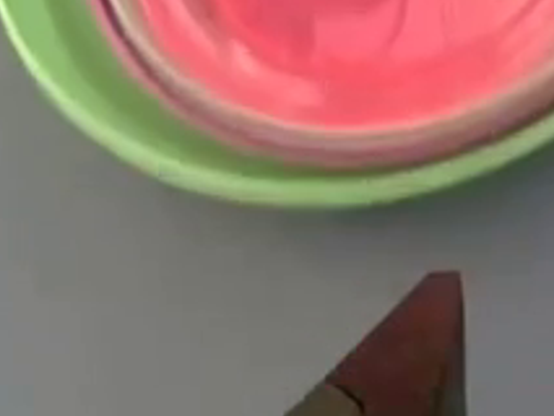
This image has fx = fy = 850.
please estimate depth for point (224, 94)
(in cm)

26.0 cm

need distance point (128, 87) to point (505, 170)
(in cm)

11.9 cm

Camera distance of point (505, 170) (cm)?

24.8 cm

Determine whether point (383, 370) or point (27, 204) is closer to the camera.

point (383, 370)

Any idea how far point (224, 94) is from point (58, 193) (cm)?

8.1 cm

